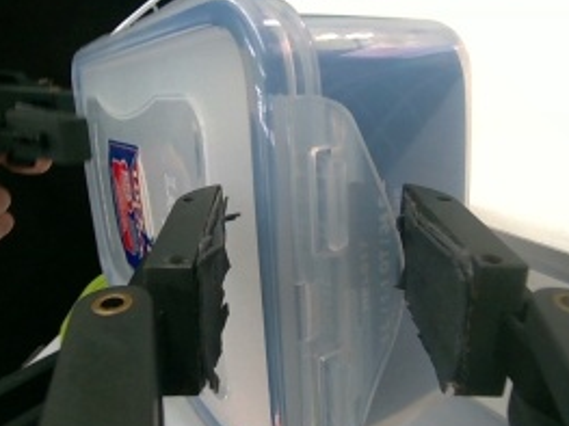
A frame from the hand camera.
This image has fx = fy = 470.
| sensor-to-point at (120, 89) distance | 200mm |
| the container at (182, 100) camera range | 156mm |
